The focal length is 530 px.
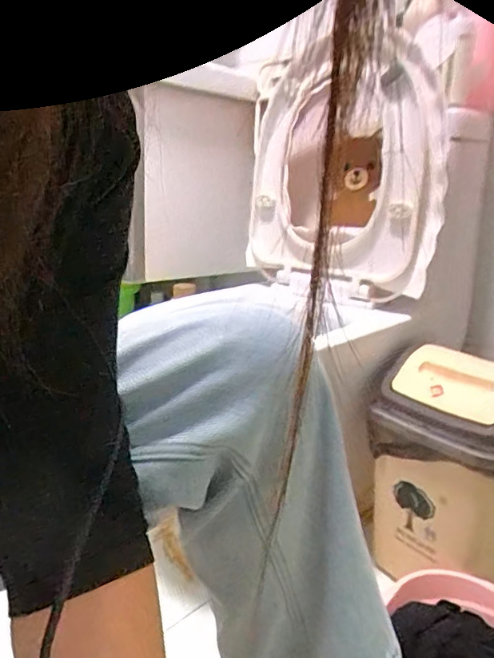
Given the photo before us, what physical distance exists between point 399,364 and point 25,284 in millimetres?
636

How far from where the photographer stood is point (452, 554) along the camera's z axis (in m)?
0.729

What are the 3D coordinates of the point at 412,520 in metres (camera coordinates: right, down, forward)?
(0.243, 0.282, 0.781)

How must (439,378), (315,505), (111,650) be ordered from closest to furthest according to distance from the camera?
(111,650) → (315,505) → (439,378)

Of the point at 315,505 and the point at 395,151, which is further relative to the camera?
the point at 395,151

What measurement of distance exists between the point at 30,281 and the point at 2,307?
23 millimetres

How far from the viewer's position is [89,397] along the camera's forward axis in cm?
30.6

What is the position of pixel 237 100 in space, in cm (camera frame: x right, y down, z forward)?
(-2.3, -57.9, 133.9)

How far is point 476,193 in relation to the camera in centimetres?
102.6

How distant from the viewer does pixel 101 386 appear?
0.307 m

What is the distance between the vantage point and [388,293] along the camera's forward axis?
0.876 meters

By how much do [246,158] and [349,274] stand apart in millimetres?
554

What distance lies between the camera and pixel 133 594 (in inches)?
11.57

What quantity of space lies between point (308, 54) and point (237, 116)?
0.421m

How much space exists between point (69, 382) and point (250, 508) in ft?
0.649

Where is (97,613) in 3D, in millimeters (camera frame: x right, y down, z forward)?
(-76, 146, 271)

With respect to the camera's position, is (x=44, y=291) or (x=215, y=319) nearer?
(x=44, y=291)

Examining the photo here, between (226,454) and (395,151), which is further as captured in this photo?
(395,151)

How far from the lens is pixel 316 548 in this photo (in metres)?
0.468

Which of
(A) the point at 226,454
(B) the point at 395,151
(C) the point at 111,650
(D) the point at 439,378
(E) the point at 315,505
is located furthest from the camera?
(B) the point at 395,151

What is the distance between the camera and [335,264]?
943mm

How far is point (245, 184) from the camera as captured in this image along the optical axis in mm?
1326

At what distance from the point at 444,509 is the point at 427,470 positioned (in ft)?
0.175
